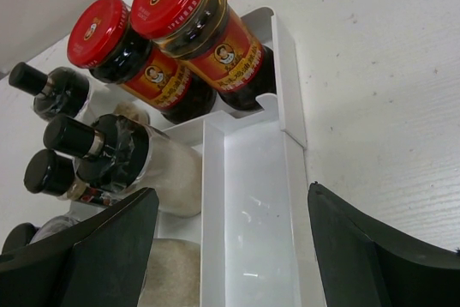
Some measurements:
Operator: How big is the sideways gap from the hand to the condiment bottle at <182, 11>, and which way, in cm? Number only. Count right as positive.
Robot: -3.3
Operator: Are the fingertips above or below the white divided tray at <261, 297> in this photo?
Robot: above
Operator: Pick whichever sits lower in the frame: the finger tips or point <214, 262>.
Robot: point <214, 262>
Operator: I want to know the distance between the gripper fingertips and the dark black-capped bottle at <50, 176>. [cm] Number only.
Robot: 21.0
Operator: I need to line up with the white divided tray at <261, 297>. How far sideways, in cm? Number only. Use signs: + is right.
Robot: 1.9
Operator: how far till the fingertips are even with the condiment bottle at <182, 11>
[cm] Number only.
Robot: 12.6
